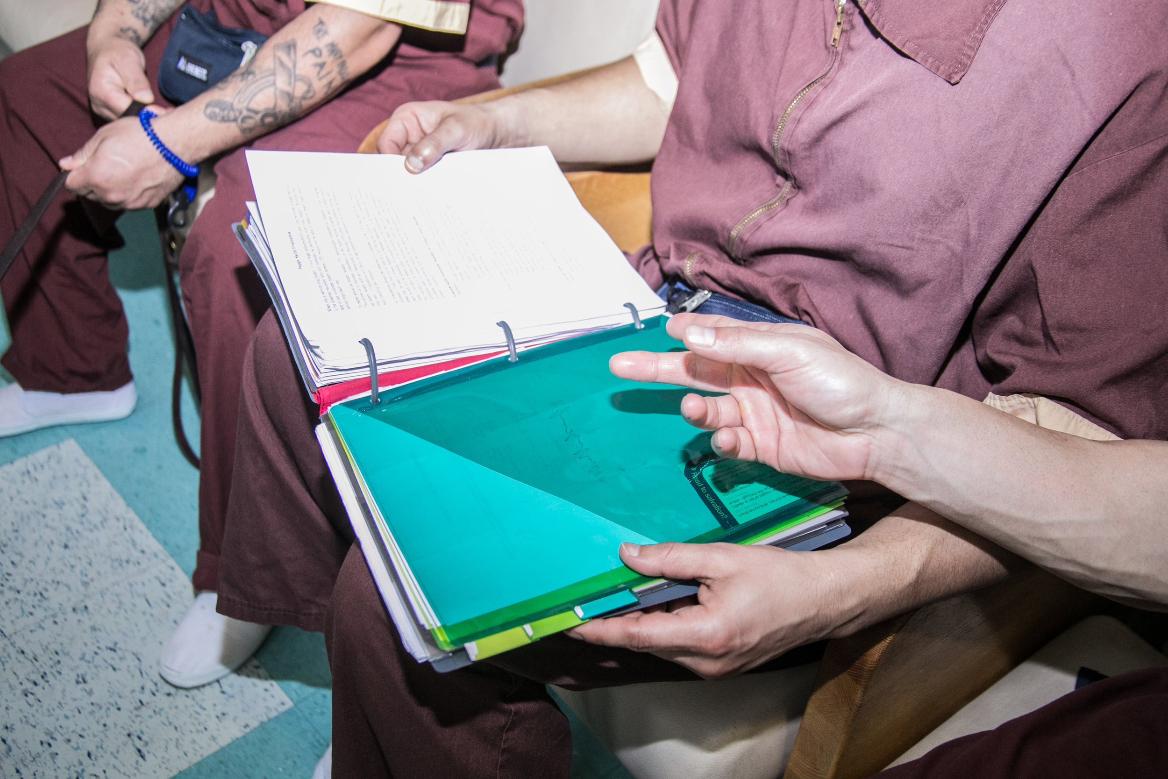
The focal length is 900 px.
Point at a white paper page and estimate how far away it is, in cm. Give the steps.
Pixel: (437, 253)
Opposite edges: (265, 232), (658, 298)
Span in the image = √((658 - 265)² + (298 - 232)²) = 399 px
Actual span ≈ 32.2 cm
Distance = focal length · actual span / span in the image = 900 · 32.2 / 399 = 72.6 cm
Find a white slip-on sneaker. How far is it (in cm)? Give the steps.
Pixel: (208, 645)
Opposite edges: (159, 673), (269, 625)
Span in the image = √((269 - 159)² + (673 - 625)²) = 120 px
Actual span ≈ 12.6 cm
Distance = focal length · actual span / span in the image = 900 · 12.6 / 120 = 94.5 cm
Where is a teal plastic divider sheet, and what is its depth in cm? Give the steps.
Pixel: (533, 468)
Opposite edges: (372, 489), (837, 486)
Span in the image = √((837 - 372)² + (489 - 486)²) = 465 px
Actual span ≈ 30.4 cm
Distance = focal length · actual span / span in the image = 900 · 30.4 / 465 = 58.8 cm
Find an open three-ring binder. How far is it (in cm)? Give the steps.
Pixel: (507, 416)
Opposite edges: (250, 154), (675, 593)
Span in the image = √((675 - 250)² + (593 - 154)²) = 611 px
Actual span ≈ 40.9 cm
Distance = focal length · actual span / span in the image = 900 · 40.9 / 611 = 60.2 cm
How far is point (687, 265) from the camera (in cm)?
81.2
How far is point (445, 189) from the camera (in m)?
0.796
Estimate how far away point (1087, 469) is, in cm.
56.7
